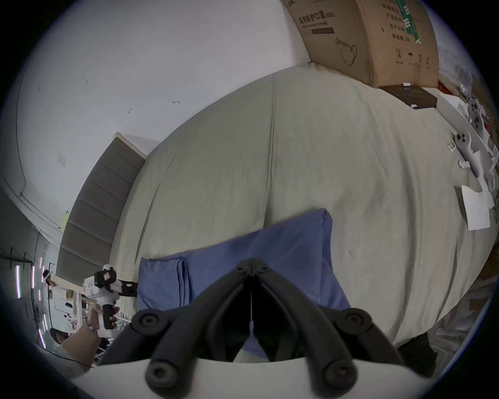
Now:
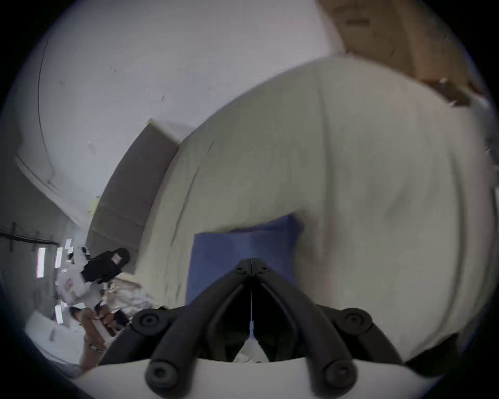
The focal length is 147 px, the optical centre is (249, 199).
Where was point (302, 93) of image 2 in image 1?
[258, 109]
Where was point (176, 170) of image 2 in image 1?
[140, 186]
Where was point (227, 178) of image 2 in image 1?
[183, 196]
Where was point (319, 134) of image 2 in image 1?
[266, 151]
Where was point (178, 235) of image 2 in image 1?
[142, 252]
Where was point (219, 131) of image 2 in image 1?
[180, 147]
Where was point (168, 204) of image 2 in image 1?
[132, 220]
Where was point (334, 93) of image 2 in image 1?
[287, 107]
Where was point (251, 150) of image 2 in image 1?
[205, 168]
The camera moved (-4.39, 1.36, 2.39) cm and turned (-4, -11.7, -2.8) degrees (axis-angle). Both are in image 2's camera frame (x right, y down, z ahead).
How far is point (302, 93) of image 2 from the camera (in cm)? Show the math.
Match in image 1: (258, 109)
Lens distortion: too large to triangulate
Depth: about 41.1 cm
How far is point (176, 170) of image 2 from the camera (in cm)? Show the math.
Match in image 1: (140, 186)
Lens distortion: too large to triangulate
Depth: about 80.9 cm
